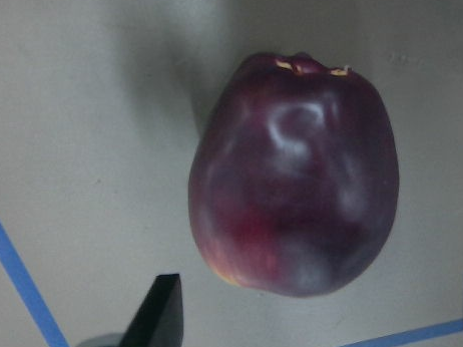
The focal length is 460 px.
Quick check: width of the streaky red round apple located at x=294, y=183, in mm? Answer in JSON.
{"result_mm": 81}

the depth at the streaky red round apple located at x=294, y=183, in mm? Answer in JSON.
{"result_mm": 162}

